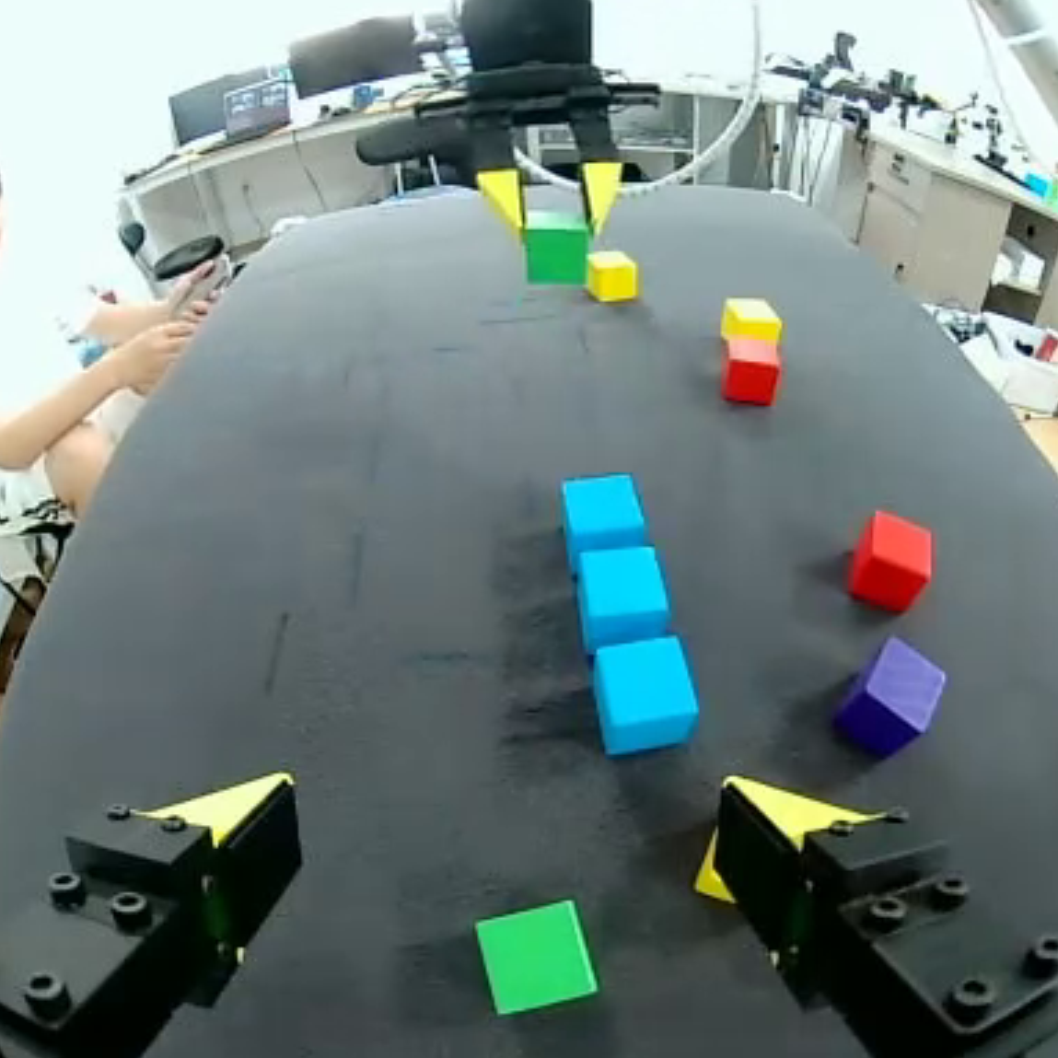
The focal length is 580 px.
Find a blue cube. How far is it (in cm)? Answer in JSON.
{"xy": [622, 595], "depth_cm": 21.4}
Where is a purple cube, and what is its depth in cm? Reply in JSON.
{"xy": [893, 700], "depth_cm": 17.3}
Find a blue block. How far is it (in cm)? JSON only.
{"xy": [647, 700], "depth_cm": 18.7}
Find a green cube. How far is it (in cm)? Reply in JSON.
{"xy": [537, 954], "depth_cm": 14.2}
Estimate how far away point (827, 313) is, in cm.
38.6
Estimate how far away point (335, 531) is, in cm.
28.5
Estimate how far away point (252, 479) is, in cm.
31.8
